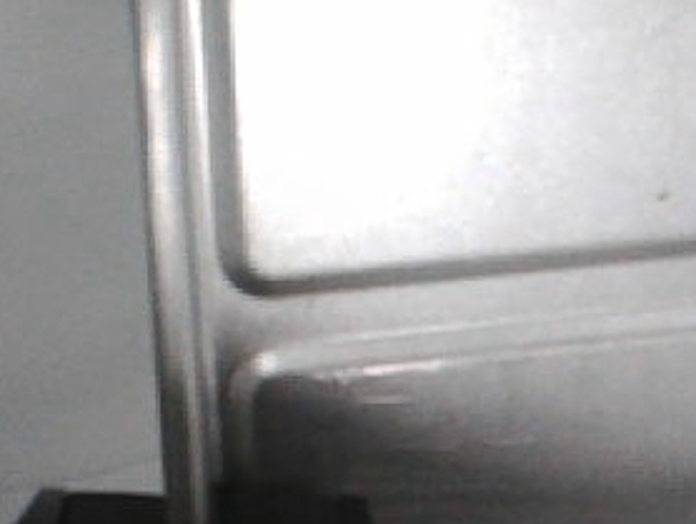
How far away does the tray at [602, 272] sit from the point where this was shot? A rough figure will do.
Roughly 12 cm
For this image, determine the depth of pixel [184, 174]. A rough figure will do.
Roughly 11 cm
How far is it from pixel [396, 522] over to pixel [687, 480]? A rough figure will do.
Roughly 3 cm
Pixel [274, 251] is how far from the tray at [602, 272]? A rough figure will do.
Roughly 3 cm
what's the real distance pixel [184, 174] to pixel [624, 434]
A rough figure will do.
Roughly 5 cm
